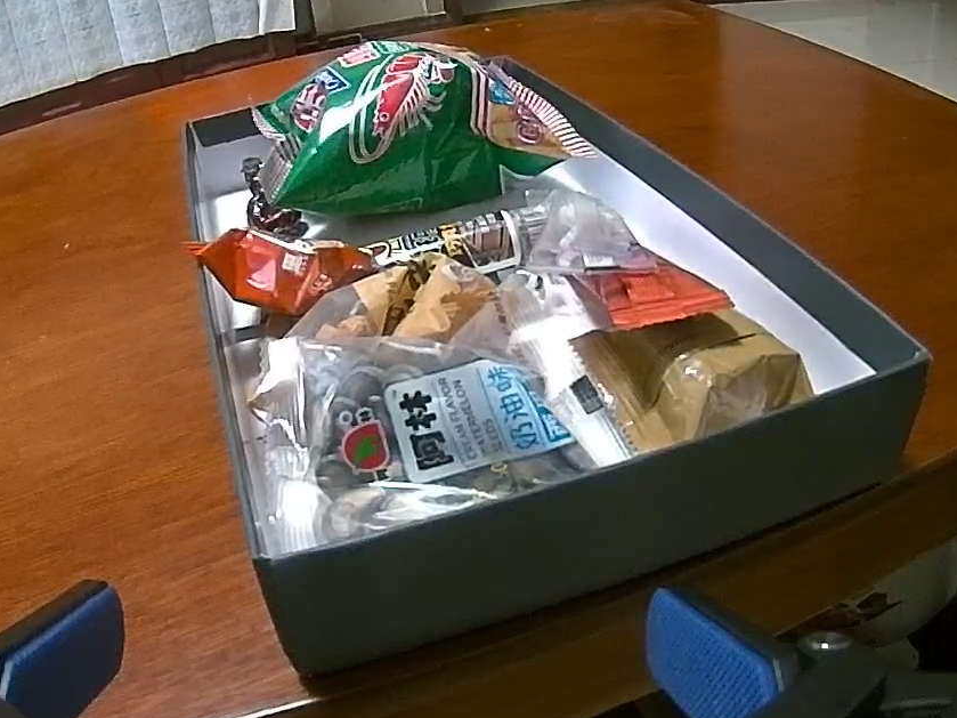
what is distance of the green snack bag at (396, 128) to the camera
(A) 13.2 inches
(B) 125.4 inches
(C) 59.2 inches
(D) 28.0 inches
A
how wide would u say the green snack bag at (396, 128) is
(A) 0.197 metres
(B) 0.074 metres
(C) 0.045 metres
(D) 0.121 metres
B
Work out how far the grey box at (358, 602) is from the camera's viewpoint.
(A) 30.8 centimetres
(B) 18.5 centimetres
B
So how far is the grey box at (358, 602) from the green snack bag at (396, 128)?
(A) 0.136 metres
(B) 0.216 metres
B
